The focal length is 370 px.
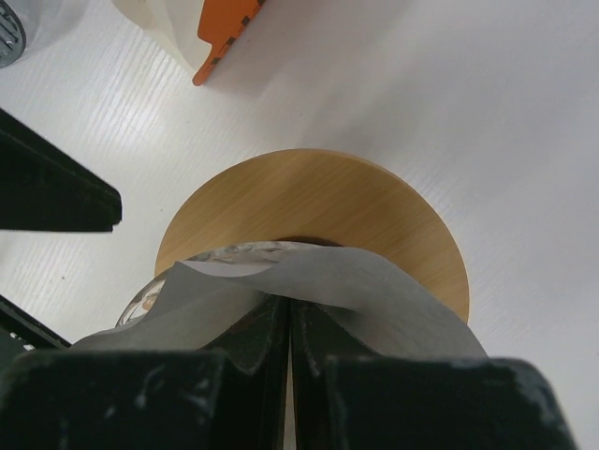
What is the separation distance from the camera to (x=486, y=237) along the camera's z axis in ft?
0.876

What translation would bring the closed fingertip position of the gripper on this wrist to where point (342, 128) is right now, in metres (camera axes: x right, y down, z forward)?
(0.034, -0.089, 0.108)

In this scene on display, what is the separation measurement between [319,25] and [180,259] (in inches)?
7.26

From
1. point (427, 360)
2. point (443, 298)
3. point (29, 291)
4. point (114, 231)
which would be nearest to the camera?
point (427, 360)

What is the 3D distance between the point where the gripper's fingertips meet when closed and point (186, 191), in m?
0.167

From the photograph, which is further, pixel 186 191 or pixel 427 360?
pixel 186 191

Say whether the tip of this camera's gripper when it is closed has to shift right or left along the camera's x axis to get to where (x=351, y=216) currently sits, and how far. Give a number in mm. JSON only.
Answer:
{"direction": "right", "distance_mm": 22}

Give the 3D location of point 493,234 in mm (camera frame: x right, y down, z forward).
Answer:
(142, 5, 266)

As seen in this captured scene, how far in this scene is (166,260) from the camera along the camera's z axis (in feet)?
0.455

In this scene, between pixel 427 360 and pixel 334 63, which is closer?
pixel 427 360

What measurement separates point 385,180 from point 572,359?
10.89 inches

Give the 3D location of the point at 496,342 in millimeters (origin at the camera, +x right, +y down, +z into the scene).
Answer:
(158, 92, 291)

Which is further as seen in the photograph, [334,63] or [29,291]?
[29,291]

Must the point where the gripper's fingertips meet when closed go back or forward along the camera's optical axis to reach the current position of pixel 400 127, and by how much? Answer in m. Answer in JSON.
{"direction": "forward", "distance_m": 0.103}

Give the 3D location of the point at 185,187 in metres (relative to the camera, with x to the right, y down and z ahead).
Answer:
(-0.088, -0.032, 0.284)

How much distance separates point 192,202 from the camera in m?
0.133

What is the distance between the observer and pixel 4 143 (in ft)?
0.244

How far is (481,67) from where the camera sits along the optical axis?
0.234 metres

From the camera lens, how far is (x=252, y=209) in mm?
131

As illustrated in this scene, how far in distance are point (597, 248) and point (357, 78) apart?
0.687ft

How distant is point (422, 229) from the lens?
125 mm

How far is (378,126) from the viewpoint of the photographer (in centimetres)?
25.3

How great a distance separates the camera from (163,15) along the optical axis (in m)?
0.194

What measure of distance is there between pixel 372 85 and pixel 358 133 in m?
0.032

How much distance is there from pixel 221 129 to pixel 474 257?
8.25 inches

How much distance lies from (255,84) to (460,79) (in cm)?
13.7

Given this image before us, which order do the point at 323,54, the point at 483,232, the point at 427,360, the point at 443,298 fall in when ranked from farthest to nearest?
the point at 483,232 → the point at 323,54 → the point at 443,298 → the point at 427,360
